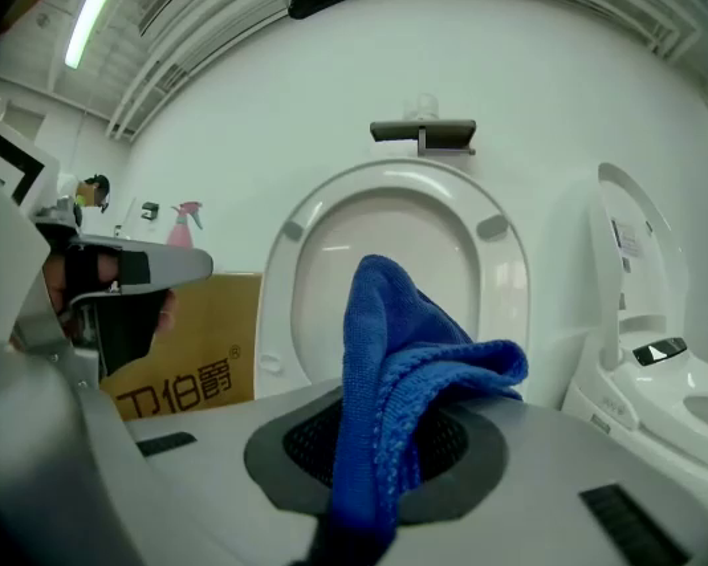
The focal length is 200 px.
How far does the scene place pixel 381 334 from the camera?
0.091 metres

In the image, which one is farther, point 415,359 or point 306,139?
point 306,139

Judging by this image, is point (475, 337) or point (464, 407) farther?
point (475, 337)

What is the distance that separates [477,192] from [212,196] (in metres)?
1.117

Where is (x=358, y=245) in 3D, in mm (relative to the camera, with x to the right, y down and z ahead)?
(6, -52, 275)

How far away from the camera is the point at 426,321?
0.340 ft

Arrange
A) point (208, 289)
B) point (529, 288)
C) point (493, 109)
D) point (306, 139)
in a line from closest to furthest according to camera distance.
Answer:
1. point (529, 288)
2. point (208, 289)
3. point (493, 109)
4. point (306, 139)

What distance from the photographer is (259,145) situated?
768mm

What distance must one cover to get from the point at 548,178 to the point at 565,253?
244 millimetres

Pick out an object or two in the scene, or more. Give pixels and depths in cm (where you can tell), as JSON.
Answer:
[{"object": "raised seat", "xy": [409, 264], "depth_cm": 24.7}, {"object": "cloth", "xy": [395, 358]}]

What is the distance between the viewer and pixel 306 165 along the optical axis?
673 mm

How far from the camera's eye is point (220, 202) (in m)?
0.828

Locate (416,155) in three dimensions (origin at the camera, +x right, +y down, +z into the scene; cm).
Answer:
(15.2, -32.2, 43.4)

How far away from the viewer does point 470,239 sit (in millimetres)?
215

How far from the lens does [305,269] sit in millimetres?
296

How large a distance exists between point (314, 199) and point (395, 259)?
0.165 m

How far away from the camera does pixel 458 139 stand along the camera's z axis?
467 millimetres

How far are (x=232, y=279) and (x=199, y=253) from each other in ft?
1.121
